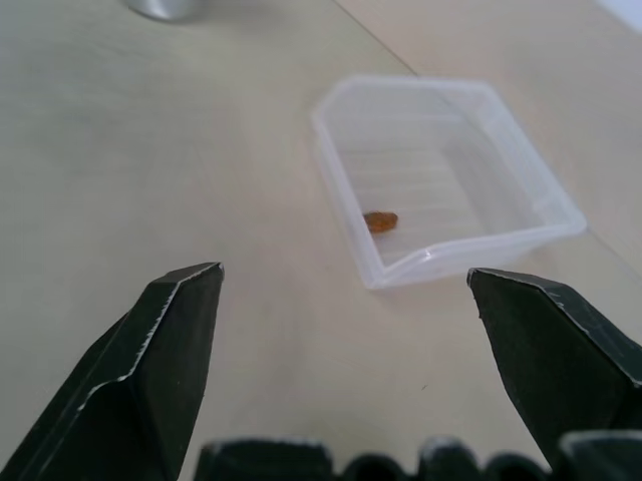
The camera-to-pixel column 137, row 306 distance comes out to 6.9 centimetres.
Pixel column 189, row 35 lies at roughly 28.5 centimetres from the camera.
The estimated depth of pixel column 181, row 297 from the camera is 7.4 centimetres.
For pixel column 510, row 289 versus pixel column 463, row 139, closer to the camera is pixel column 510, row 289.
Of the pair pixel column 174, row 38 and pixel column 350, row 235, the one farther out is pixel column 174, row 38.
